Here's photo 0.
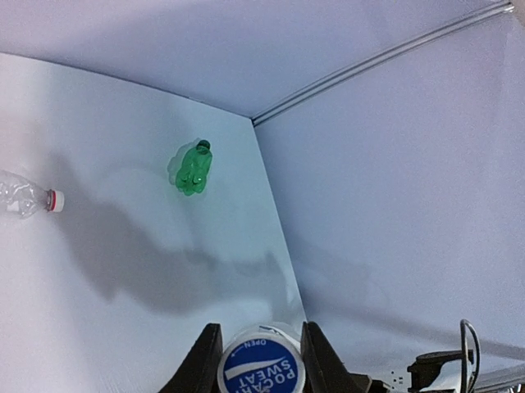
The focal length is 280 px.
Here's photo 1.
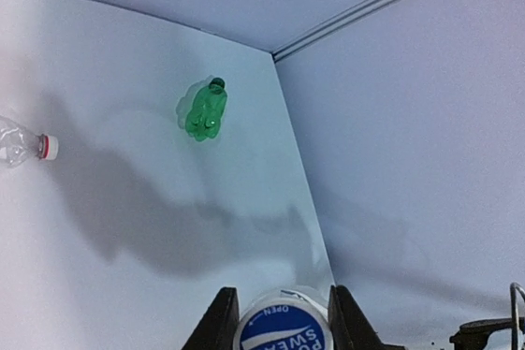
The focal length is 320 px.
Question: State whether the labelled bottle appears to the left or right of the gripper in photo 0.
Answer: left

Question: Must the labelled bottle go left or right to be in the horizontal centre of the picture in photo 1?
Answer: right

